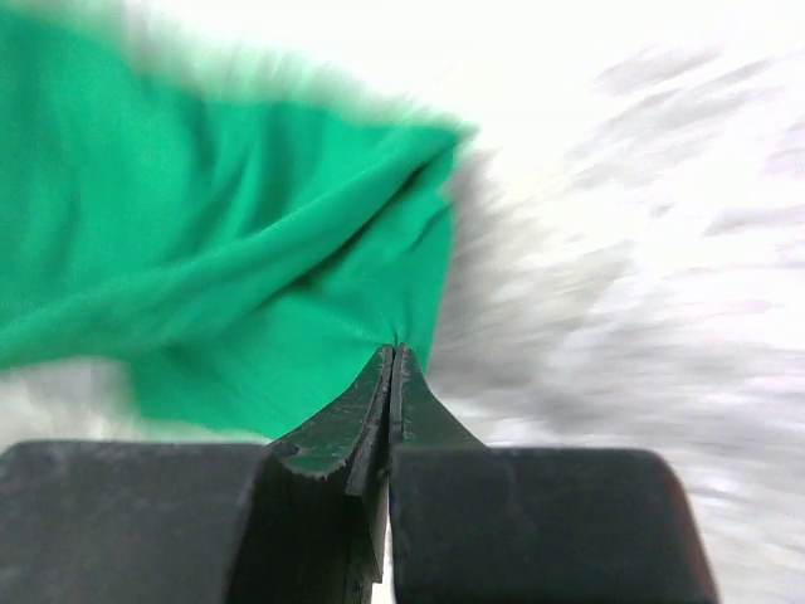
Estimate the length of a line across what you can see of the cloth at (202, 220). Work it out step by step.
Actual span ≈ 16.3 cm
Opposite edges: (147, 415), (237, 99)
Span in the image = √((237 - 147)² + (415 - 99)²) = 329 px
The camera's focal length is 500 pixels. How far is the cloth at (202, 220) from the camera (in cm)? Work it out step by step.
Depth = focal length × actual span / span in the image = 500 × 16.3 / 329 = 24.8 cm
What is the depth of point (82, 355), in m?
0.24
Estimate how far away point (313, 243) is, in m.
0.23
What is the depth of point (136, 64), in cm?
24.0
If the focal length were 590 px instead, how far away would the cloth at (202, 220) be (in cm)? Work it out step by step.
Depth = focal length × actual span / span in the image = 590 × 16.3 / 329 = 29.2 cm
